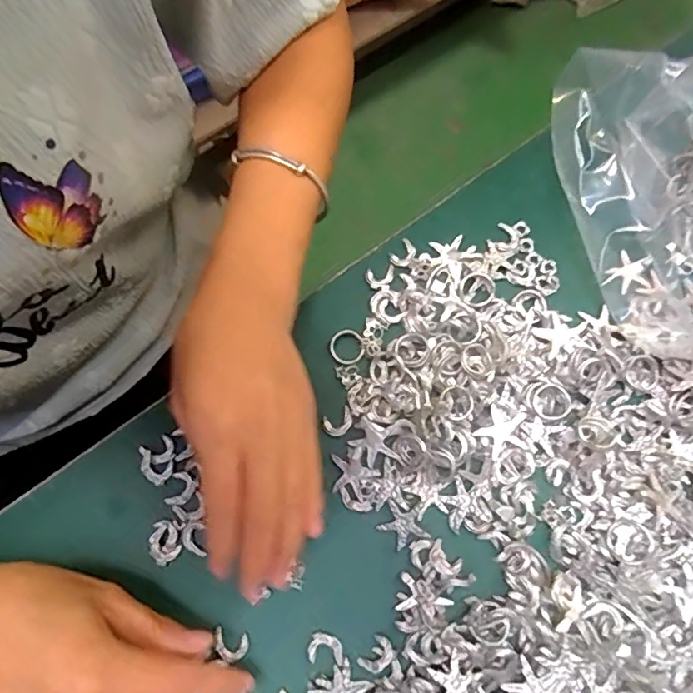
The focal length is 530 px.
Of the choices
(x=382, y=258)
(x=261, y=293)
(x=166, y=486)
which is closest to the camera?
(x=261, y=293)

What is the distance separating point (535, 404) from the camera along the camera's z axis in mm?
305

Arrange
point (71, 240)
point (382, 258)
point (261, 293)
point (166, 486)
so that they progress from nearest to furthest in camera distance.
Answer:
1. point (71, 240)
2. point (261, 293)
3. point (166, 486)
4. point (382, 258)

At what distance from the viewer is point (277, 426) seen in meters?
0.240

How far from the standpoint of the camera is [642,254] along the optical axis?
328 mm

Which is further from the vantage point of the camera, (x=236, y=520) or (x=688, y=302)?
(x=688, y=302)

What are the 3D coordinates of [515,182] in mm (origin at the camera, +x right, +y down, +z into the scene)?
(111, -108, 351)

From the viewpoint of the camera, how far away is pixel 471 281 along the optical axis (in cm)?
32.9

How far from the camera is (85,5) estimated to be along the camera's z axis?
0.217 metres

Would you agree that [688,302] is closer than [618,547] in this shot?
No

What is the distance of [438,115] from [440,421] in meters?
1.106

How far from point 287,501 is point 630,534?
183 mm

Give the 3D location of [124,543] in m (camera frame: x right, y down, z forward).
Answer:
(-0.122, 0.108, 0.292)

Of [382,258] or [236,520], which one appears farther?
[382,258]

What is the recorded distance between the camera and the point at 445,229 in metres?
0.340

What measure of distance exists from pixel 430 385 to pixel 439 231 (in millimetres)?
101

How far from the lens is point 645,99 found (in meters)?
0.290

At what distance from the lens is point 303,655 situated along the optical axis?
280 mm

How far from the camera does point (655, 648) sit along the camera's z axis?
0.867ft

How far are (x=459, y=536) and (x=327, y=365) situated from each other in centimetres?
12.2

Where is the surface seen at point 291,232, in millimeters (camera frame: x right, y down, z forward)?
(-30, -62, 291)

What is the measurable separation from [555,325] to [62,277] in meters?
0.268

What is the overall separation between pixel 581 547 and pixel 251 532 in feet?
0.572
